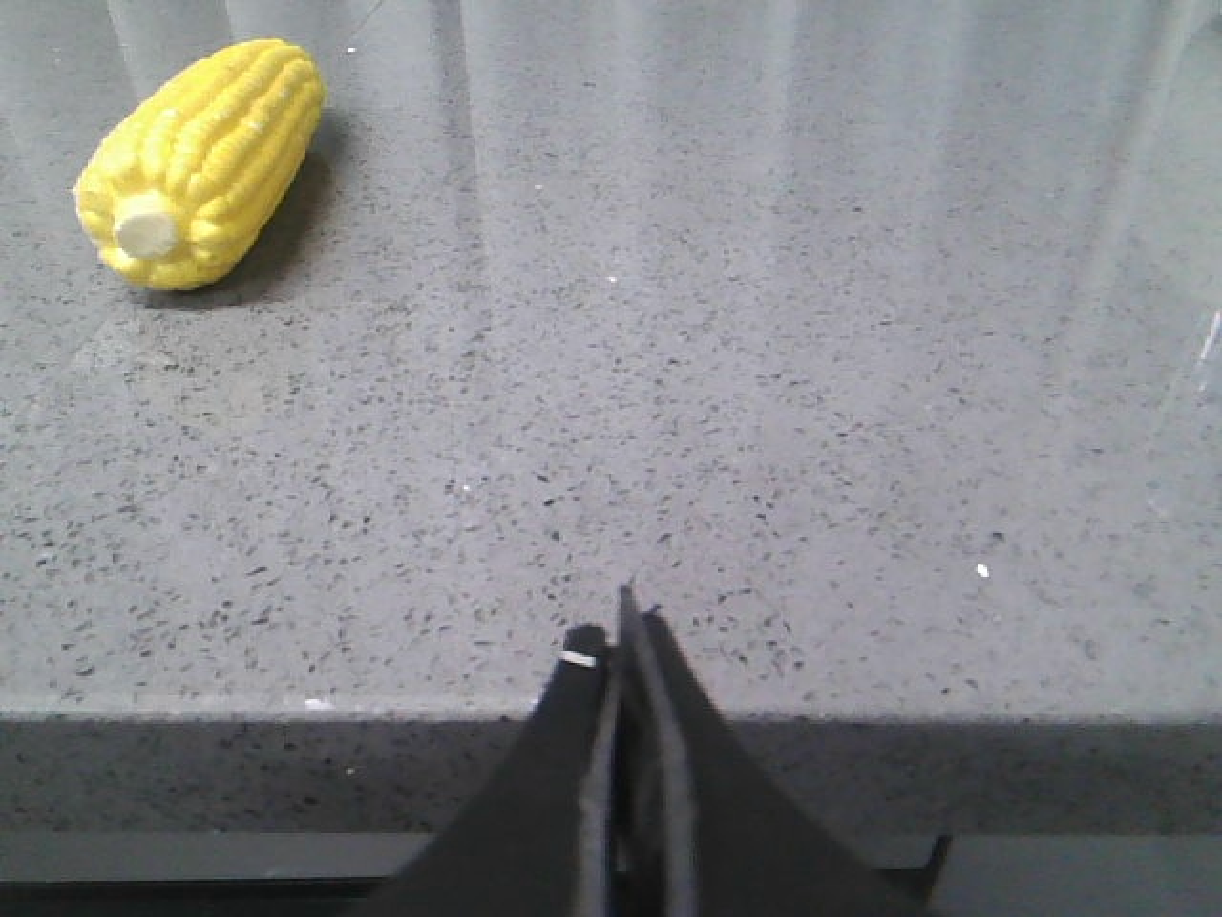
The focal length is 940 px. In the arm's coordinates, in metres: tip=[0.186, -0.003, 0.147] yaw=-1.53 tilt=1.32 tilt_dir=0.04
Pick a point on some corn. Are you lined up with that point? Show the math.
Corn: pixel (201, 163)
Going straight down, the gripper lands at: (639, 891)
Error right in the picture ~ -0.115 m
Error up in the picture ~ 0.187 m
Picture right, in the arm's axes = (cos(yaw), sin(yaw)) = (cos(-1.53), sin(-1.53)) = (0.041, -0.999)
Picture up, in the arm's axes = (-sin(yaw), cos(yaw)) = (0.999, 0.041)
Move = error right * picture right + error up * picture up = -0.115 * (0.041, -0.999) + 0.187 * (0.999, 0.041) = (0.182, 0.123) m
New position = tip + move = (0.186, -0.003) + (0.182, 0.123) = (0.368, 0.120) m
Length of the move = sqrt(0.182**2 + 0.123**2) = 0.220 m
Lined up (within 0.02 m)? 0.220 >= 0.02, so no
